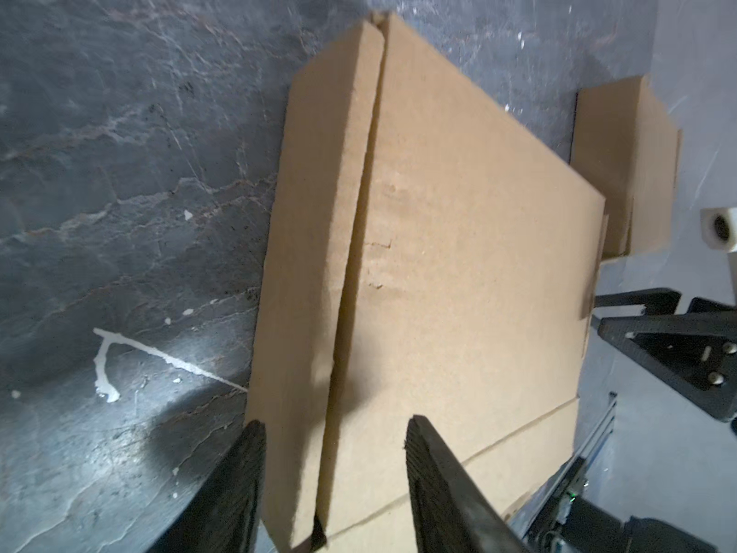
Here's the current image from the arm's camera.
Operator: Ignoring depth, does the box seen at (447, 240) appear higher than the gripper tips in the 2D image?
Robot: Yes
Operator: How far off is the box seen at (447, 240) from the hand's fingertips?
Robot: About 7.8 cm
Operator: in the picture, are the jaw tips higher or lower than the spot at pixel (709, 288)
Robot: Lower
